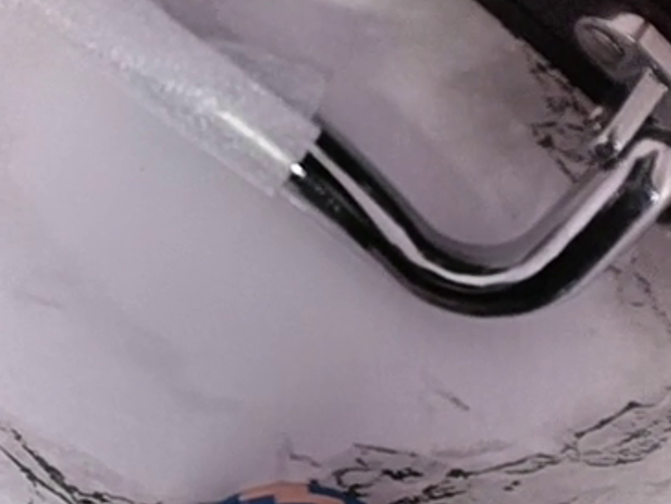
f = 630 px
Q: How far is the spot at (17, 192) from me, looking through this camera?
A: 1.9 in B: 3.4 in
A: B: 3.4 in
Q: Depth estimate for the spot at (561, 54), please.
A: 3.3 in B: 1.3 in C: 2.0 in
A: A: 3.3 in
Q: Distance from the spot at (528, 446) to the spot at (144, 418)?
A: 2.4 in B: 4.0 in
A: A: 2.4 in
Q: The spot at (315, 479) — depth?
A: 7.1 in B: 13.9 in C: 1.9 in D: 3.6 in
A: D: 3.6 in
Q: Can you measure the spot at (548, 80) to the spot at (561, 54)?
A: 0.3 in
